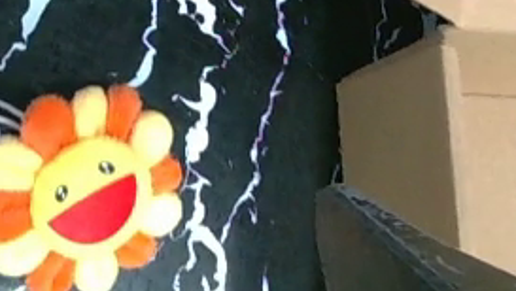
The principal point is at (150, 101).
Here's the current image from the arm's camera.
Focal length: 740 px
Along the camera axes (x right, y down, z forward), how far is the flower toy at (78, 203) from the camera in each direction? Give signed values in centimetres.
-2.2, 3.1, 22.5
